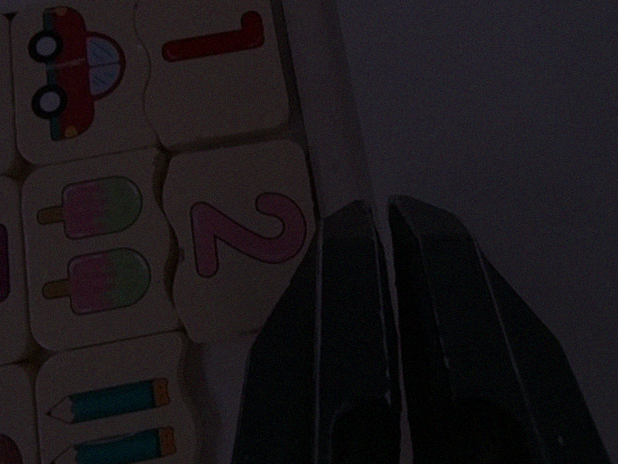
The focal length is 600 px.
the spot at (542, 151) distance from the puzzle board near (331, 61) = 4.5 centimetres
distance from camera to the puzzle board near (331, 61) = 11.6 centimetres
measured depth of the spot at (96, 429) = 10.7 centimetres
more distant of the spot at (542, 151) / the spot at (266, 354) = the spot at (542, 151)
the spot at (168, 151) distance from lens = 11.6 centimetres
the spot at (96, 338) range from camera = 11.0 centimetres
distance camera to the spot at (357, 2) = 11.8 centimetres
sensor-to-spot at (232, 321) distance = 10.9 centimetres
